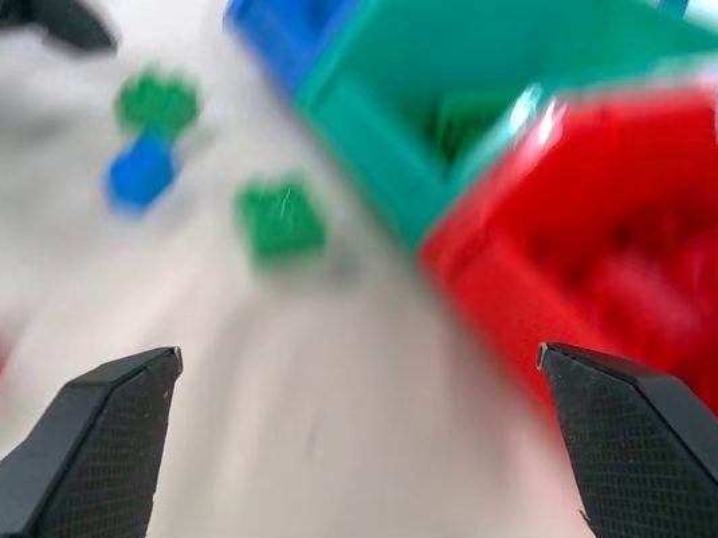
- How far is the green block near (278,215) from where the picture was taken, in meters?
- approximately 0.219 meters
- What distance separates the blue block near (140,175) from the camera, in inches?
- approximately 9.2 inches
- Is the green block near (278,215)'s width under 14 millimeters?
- no
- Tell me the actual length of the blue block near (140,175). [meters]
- approximately 0.035 meters
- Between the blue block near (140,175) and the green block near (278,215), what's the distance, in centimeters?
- approximately 6.7 centimeters
